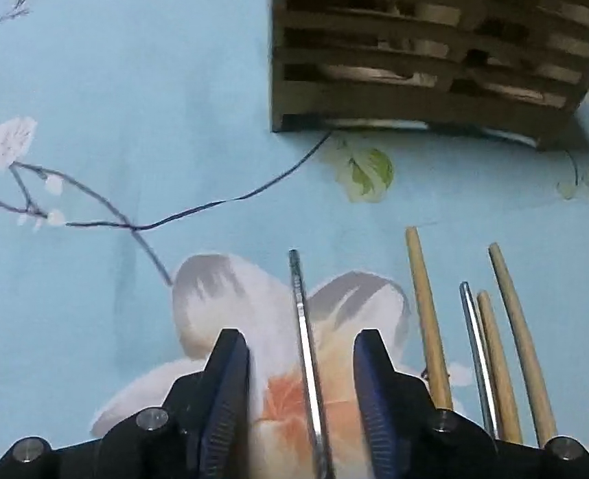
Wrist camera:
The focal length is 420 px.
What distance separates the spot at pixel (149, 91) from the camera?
about 181 millimeters
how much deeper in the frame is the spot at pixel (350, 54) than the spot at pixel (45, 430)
about 37 millimeters
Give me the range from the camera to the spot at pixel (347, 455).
about 112 millimeters
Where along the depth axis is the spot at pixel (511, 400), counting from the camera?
about 121 millimeters
